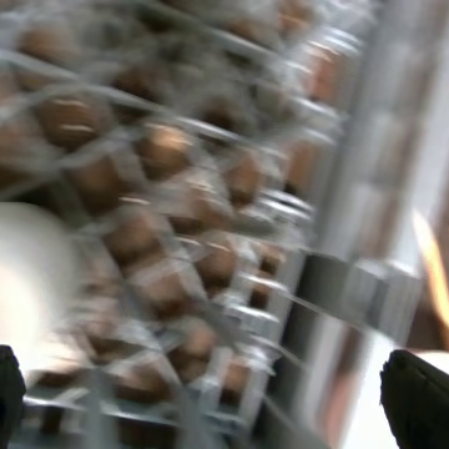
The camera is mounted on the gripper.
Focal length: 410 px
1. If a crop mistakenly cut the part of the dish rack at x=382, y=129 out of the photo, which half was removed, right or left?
right
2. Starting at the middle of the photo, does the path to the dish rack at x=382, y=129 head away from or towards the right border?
towards
